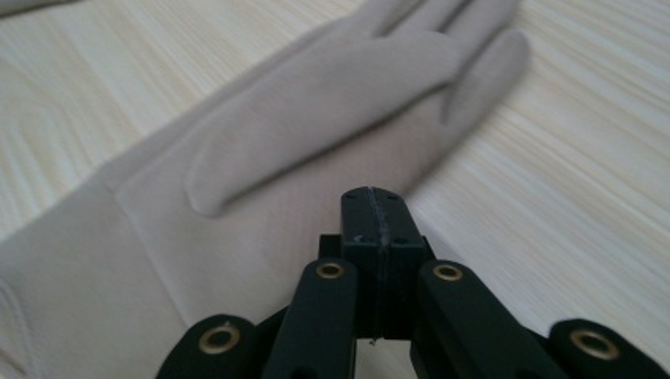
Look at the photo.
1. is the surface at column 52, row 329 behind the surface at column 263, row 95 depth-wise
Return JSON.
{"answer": false}
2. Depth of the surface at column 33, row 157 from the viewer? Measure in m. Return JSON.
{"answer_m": 0.146}
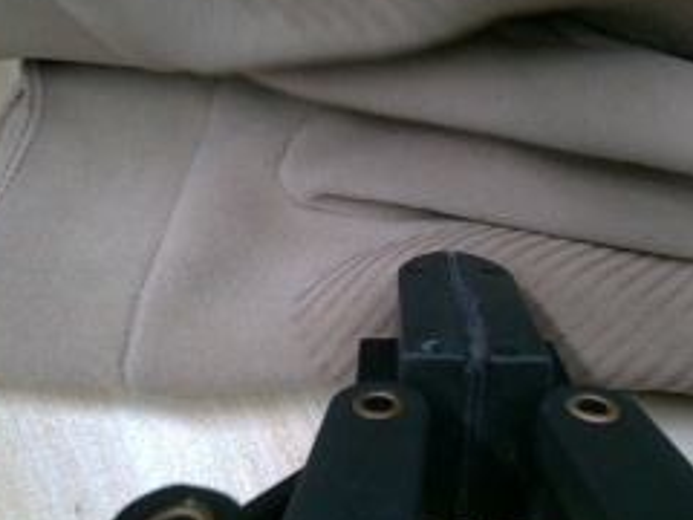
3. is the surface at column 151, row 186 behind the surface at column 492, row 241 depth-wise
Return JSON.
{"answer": true}
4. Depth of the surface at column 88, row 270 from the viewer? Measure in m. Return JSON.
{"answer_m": 0.116}
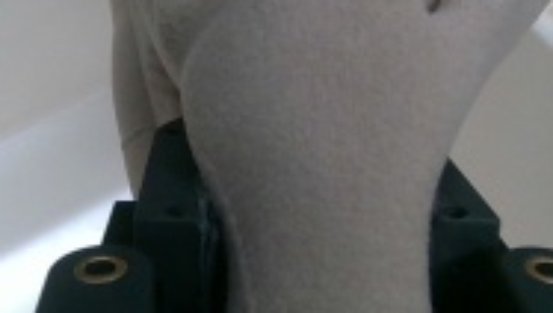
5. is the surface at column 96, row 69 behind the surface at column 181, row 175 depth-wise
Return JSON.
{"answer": true}
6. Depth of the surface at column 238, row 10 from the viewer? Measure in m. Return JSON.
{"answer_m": 0.087}
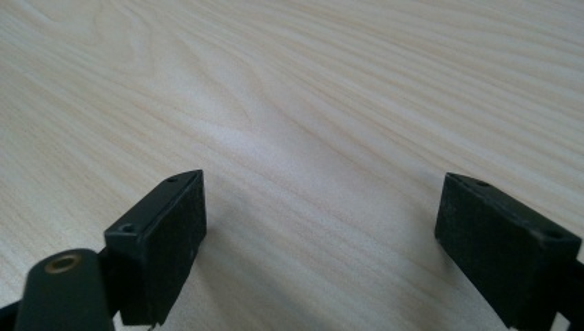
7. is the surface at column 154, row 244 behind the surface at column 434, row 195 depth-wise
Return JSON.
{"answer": false}
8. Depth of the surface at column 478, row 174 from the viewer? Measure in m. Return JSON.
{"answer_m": 0.116}
